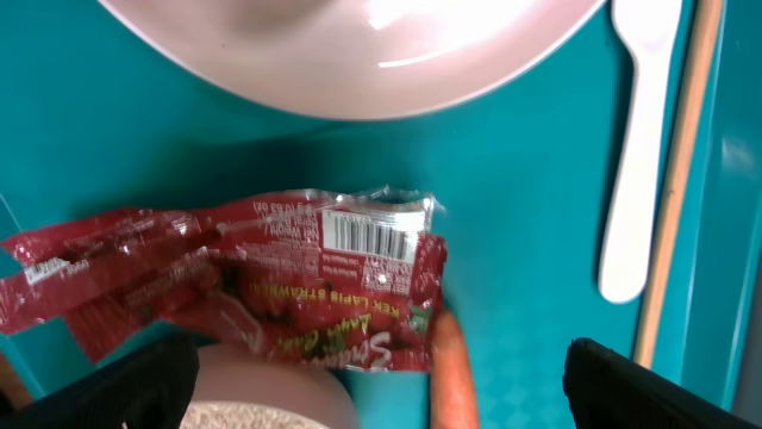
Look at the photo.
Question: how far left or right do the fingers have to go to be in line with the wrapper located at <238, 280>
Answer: Left: 2.1 inches.

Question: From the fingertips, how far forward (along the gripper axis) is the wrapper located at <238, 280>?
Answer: 2.0 inches.

